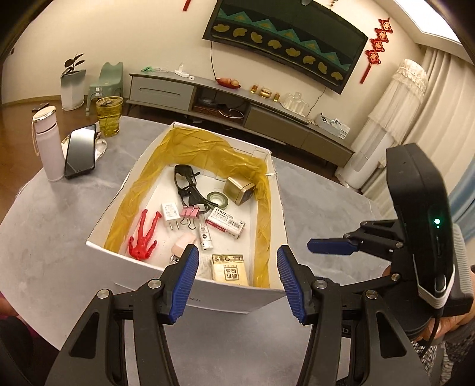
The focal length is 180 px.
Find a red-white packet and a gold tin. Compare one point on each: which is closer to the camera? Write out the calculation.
Red-white packet: pixel (226, 227), depth ≈ 34.3 cm
Gold tin: pixel (239, 190), depth ≈ 38.7 cm
Comparison: 34.3 < 38.7
Closer to the camera: red-white packet
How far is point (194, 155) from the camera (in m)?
0.399
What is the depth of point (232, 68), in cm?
140.8
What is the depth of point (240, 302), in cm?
20.7
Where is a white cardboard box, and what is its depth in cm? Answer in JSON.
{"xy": [207, 292], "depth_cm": 18.2}
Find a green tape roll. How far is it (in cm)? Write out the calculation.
Position in the image: (216, 199)
Edges: (210, 192), (227, 205)
Size in pixels = √((227 - 210)² + (205 - 192)²) = 21 px
True size ≈ 4.8 cm
Distance = focal length · true size / size in pixels = 180 · 4.8 / 21 = 41.1 cm
